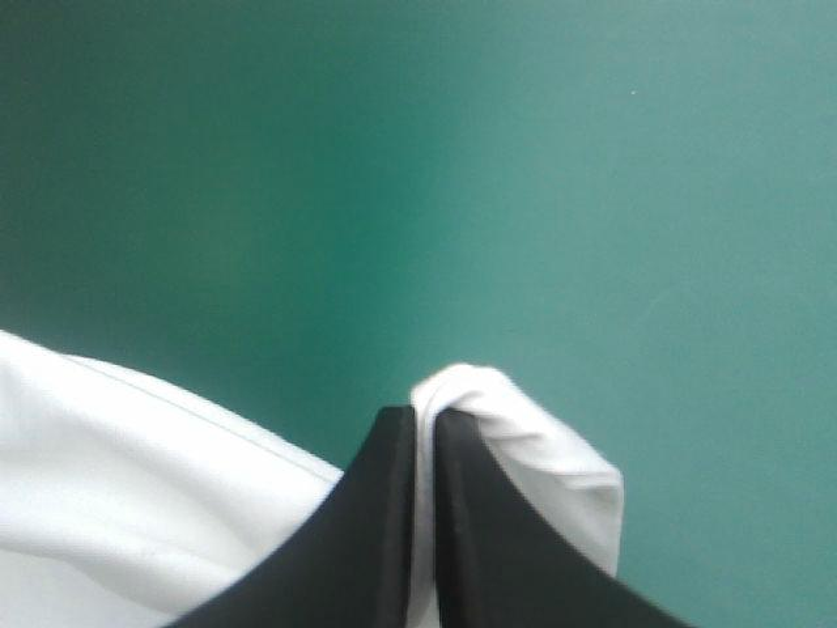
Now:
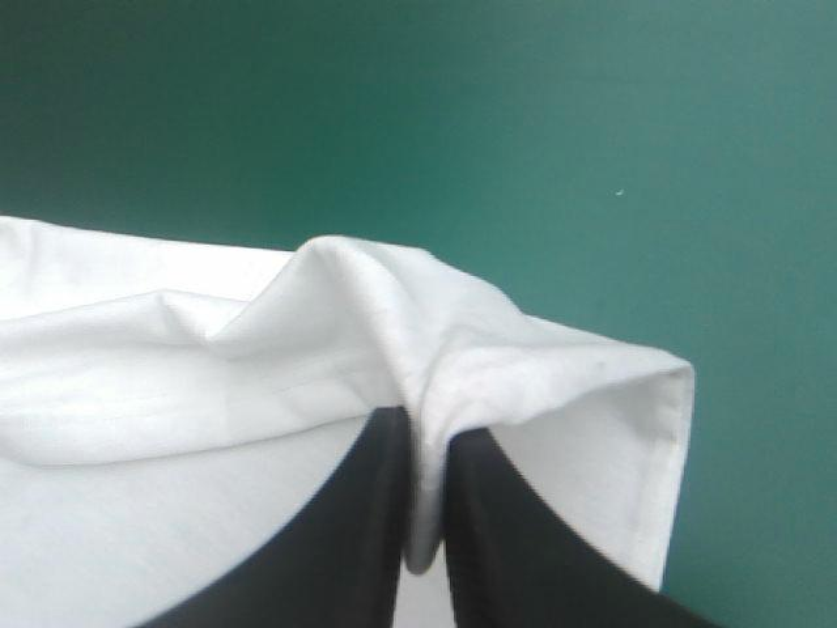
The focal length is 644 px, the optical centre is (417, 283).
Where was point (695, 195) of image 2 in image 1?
[672, 90]
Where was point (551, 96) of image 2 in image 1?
[596, 45]
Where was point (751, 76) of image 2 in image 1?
[699, 35]
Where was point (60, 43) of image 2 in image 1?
[299, 21]
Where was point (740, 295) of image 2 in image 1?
[696, 132]
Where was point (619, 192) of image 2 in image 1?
[634, 90]
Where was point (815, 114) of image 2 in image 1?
[731, 52]
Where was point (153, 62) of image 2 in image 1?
[361, 31]
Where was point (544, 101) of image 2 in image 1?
[593, 48]
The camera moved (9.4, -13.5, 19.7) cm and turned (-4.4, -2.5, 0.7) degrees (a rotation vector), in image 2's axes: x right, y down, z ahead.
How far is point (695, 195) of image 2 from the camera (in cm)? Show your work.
Match in image 1: (672, 90)
Lens distortion: small
Without the rotation = (672, 90) rotated by (4.4, 2.5, -0.7) degrees = (710, 27)
Parallax in y = 27 − 195 = -168 px
Pixels from centre = 27 − 283 = -256 px
Depth = (focal length × move down − pixels from centre × move ahead) / parallax = (644 × (-13.5) − (-256) × 19.7) / (-168) = (-8694 − (-5043.2)) / (-168) = -3650.8 / (-168) = 21.7 cm
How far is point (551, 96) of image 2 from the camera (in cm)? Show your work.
Match in image 1: (596, 45)
Lens distortion: small
Without the rotation = (596, 45) rotated by (4.4, 2.5, -0.7) degrees = (630, -19)
Parallax in y = -19 − 96 = -115 px
Pixels from centre = -19 − 283 = -302 px
Depth = (focal length × move down − pixels from centre × move ahead) / parallax = (644 × (-13.5) − (-302) × 19.7) / (-115) = (-8694 − (-5949.4)) / (-115) = -2744.6 / (-115) = 23.9 cm
